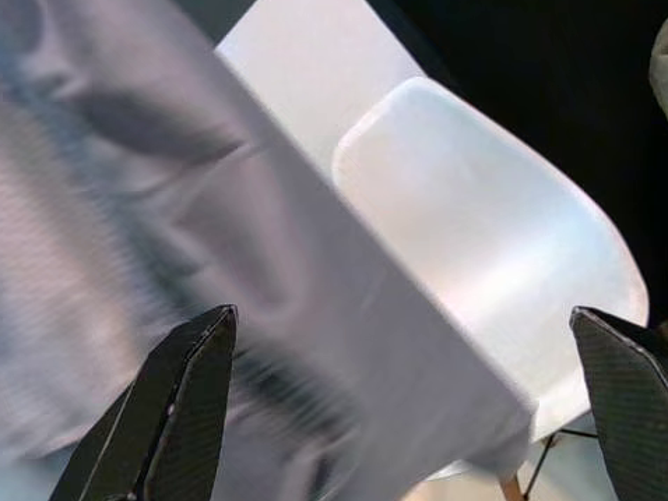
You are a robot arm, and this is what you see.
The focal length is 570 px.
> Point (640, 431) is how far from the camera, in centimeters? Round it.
approx. 9 cm
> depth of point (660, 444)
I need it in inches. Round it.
approx. 3 in
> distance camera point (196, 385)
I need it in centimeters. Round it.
approx. 9 cm
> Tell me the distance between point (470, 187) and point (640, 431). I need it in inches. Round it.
approx. 34 in
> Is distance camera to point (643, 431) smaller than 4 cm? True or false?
false
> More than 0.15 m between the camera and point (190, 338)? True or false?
false
